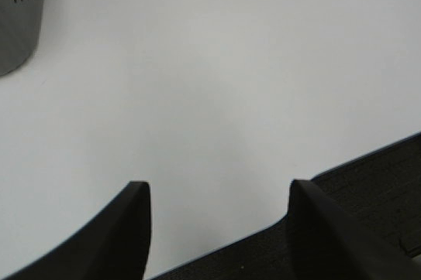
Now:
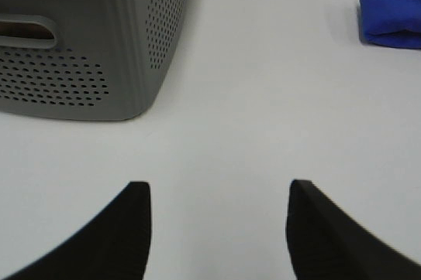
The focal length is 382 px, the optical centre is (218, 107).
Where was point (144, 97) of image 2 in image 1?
[21, 41]
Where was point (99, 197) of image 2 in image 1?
[6, 171]
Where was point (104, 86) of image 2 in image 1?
out of view
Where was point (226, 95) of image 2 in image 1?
[122, 13]
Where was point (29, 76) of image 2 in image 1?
out of view
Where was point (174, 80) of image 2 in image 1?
[55, 7]
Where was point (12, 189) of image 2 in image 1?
out of view
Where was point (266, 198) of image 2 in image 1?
[193, 121]
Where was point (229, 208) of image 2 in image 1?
[156, 143]
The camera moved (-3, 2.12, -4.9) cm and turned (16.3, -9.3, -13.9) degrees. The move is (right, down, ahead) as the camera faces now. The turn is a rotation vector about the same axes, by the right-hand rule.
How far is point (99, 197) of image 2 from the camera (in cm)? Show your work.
Same point in image 1: (6, 171)
Lens distortion: small
Corrected for the turn = (6, 171) rotated by (-16.3, 9.3, 13.9) degrees = (47, 233)
Shift in x = 47 - 99 = -52 px
Pixels from centre = 47 - 218 = -171 px
Depth = (focal length * move right - pixels from centre * move ahead) / shift = (382 * (-3) - (-171) * (-4.9)) / (-52) = (-1146 - 837.9) / (-52) = -1983.9 / (-52) = 38.2 cm
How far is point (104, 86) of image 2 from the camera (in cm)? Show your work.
Same point in image 1: out of view, so can't triangulate
Estimated depth ~ 40.3 cm
